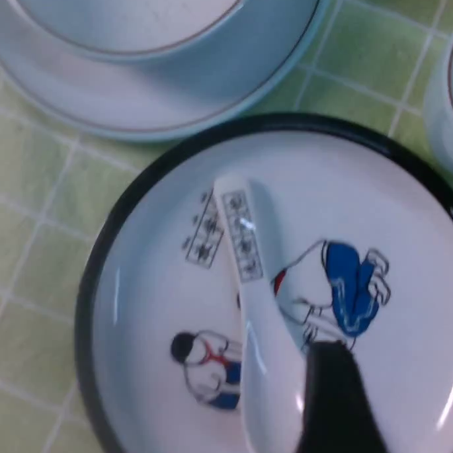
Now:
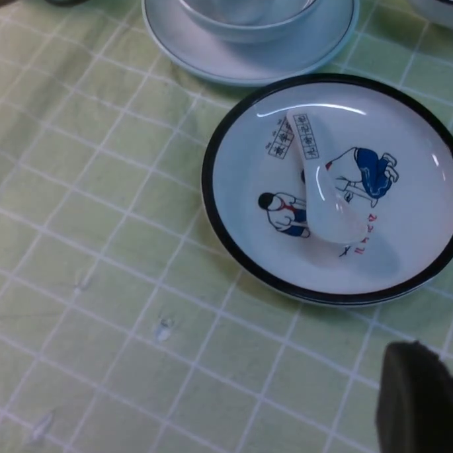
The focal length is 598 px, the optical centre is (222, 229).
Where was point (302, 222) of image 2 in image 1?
[237, 386]
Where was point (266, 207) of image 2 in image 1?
[183, 360]
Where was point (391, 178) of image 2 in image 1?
[378, 299]
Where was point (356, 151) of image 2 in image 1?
[325, 247]
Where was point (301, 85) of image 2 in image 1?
[237, 138]
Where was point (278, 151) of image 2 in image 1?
[202, 253]
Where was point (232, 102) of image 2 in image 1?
[129, 158]
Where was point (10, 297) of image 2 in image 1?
out of view
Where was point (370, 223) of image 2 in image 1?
hidden
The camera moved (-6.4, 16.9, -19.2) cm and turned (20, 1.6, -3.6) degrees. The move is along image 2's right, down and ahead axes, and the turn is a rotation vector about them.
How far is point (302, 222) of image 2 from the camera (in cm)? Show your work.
Same point in image 1: (237, 386)
Lens distortion: small
With the camera's turn undone = (237, 386) rotated by (-20, -1.6, 3.6) degrees = (202, 643)
Shift in y = 643 - 222 = 421 px
Pixels from centre = 643 - 229 = 414 px
Depth = (focal length × move down - pixels from centre × move ahead) / shift = (598 × 16.9 - 414 × (-19.2)) / 421 = (10106.2 - (-7948.8)) / 421 = 18055 / 421 = 42.9 cm
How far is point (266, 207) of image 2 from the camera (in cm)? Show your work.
Same point in image 1: (183, 360)
Lens distortion: small
With the camera's turn undone = (183, 360) rotated by (-20, -1.6, 3.6) degrees = (142, 604)
Shift in y = 604 - 207 = 397 px
Pixels from centre = 604 - 229 = 375 px
Depth = (focal length × move down - pixels from centre × move ahead) / shift = (598 × 16.9 - 375 × (-19.2)) / 397 = (10106.2 - (-7200)) / 397 = 17306.2 / 397 = 43.6 cm
